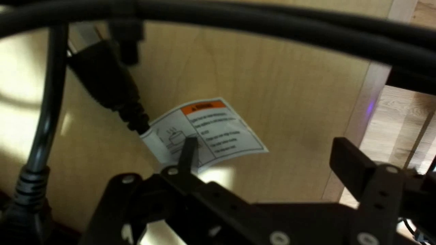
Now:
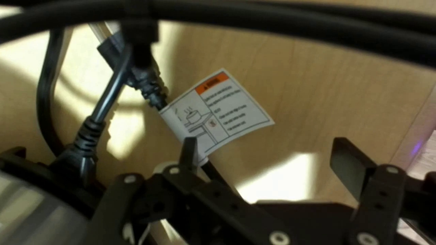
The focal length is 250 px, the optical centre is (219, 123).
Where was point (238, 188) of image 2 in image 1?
hidden
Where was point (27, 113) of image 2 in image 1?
out of view
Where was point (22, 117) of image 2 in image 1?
out of view
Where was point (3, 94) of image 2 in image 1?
out of view
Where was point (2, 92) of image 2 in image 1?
out of view
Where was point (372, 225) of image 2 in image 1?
on the gripper
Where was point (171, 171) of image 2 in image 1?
on the gripper
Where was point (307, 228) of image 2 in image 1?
on the gripper
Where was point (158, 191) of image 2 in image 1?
on the gripper
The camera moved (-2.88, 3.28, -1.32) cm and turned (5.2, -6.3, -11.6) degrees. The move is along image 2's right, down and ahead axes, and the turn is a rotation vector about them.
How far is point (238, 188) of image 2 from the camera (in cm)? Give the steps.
Same point in image 1: hidden, so can't triangulate
Depth: about 18.5 cm
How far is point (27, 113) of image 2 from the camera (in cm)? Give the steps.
Same point in image 1: out of view, so can't triangulate
Depth: about 17.4 cm
